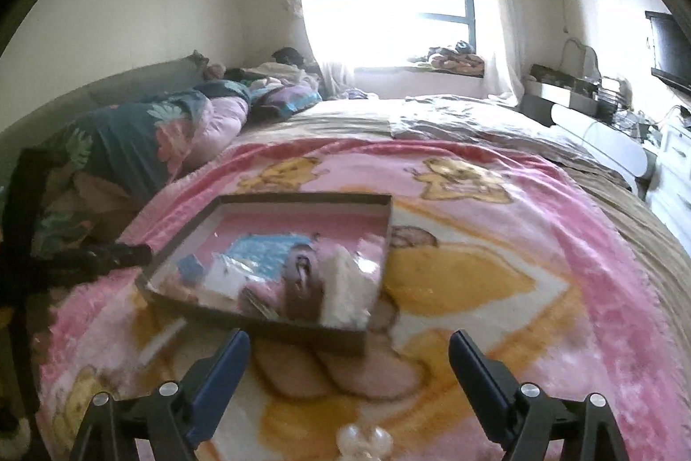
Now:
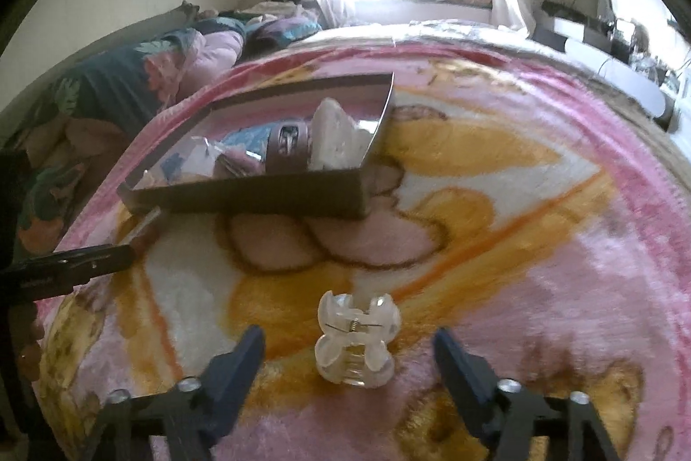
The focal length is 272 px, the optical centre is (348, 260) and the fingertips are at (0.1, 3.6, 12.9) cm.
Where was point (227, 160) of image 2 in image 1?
[251, 294]
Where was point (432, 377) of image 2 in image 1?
out of view
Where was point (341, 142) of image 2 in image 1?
[350, 294]
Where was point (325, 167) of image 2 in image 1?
[337, 324]
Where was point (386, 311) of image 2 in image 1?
[382, 440]
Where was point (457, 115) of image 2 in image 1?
[447, 240]
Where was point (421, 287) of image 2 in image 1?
[407, 416]
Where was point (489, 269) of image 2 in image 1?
[459, 400]
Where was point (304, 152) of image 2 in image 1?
[316, 289]
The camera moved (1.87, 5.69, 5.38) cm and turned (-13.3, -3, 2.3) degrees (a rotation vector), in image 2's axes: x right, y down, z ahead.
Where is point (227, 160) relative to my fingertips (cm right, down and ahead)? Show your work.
In image 1: (251, 294)
Lens distortion: too large to triangulate
Depth by eye: about 19.1 cm
Right of the camera: about -9.6 cm
Down from the camera: about -8.0 cm
From the fingertips = (right, down, depth) - fingertips = (-9.6, -8.0, 19.1) - (0.1, 3.6, 12.9) = (-9.7, -11.6, 6.2) cm
Between the fingers? no
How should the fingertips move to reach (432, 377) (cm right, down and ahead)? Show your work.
In image 1: out of view, so can't triangulate
Depth by eye: about 11.0 cm
Right of the camera: about 3.8 cm
Down from the camera: about 5.2 cm
From the fingertips = (right, down, depth) - fingertips = (3.8, 5.2, 11.0) - (0.1, 3.6, 12.9) = (3.7, 1.6, -1.9) cm
Between the fingers? maybe
